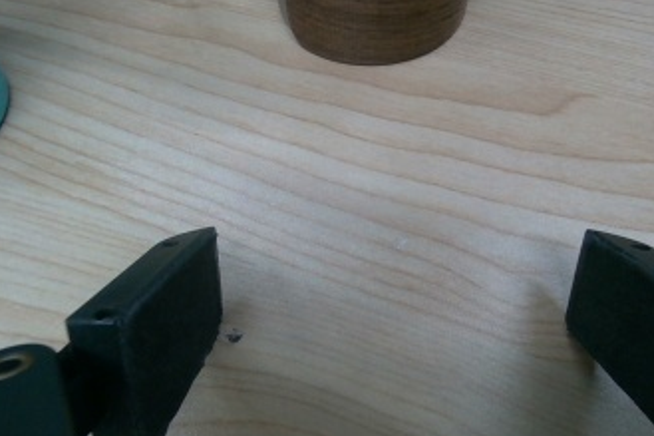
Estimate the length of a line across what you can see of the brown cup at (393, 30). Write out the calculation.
True size ~ 5.2 cm
Edge pixels: (293, 30), (454, 30)
Size in pixels = 454 - 293 = 161 px
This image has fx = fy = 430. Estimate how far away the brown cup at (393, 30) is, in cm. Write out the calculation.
Distance from the camera = focal length * true size / size in pixels = 430 * 5.2 / 161 = 13.9 cm
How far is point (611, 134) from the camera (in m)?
0.126
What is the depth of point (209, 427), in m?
0.091
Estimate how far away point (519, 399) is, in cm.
9.3
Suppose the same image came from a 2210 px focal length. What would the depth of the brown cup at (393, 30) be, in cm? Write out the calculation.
Distance from the camera = focal length * true size / size in pixels = 2210 * 5.2 / 161 = 71.4 cm
